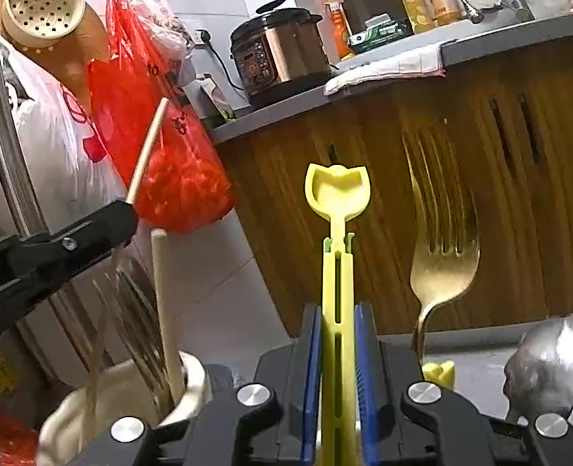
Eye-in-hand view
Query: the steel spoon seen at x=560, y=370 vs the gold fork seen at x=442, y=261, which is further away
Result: the gold fork
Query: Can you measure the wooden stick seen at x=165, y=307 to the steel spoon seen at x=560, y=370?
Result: 11.4 cm
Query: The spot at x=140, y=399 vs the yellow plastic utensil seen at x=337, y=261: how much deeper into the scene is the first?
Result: 2.7 cm
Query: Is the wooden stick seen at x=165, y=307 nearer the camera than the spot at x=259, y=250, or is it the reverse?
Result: the wooden stick seen at x=165, y=307
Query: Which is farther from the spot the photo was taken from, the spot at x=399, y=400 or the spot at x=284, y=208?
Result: the spot at x=284, y=208
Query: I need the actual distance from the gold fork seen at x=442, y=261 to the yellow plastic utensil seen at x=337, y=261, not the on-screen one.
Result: 3.5 cm
